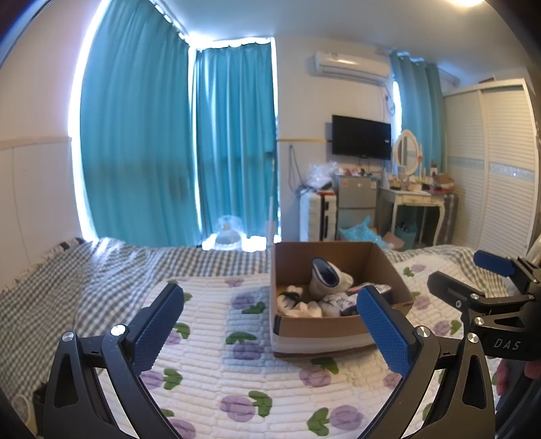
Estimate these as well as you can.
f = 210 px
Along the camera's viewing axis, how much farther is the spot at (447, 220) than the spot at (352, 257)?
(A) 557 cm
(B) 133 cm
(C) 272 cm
(B)
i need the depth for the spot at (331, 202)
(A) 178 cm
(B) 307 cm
(A)
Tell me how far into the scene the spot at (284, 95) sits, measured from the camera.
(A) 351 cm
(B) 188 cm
(B)
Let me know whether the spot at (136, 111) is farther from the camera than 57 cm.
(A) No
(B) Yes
(B)
